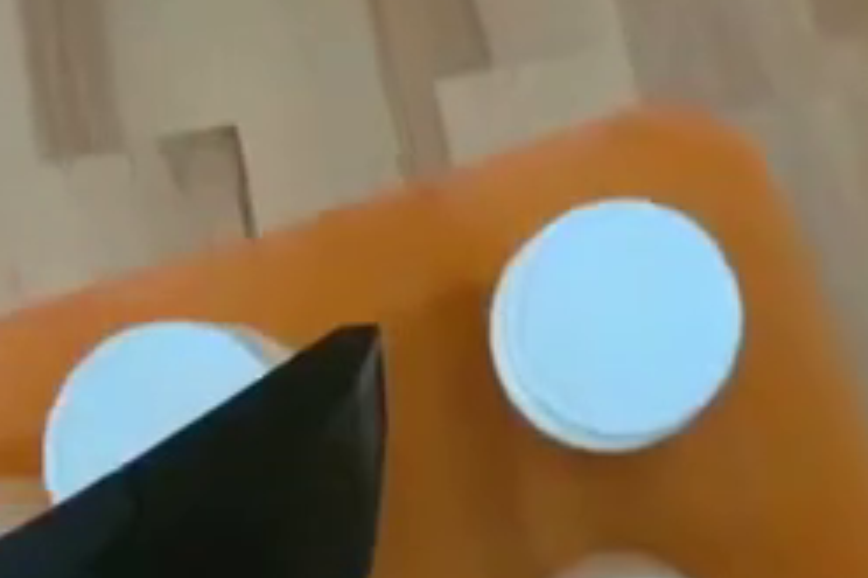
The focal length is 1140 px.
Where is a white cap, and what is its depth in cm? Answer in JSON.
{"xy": [617, 320], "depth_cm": 17.0}
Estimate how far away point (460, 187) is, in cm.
24.7
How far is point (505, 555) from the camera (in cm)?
23.0
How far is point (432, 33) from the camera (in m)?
0.255
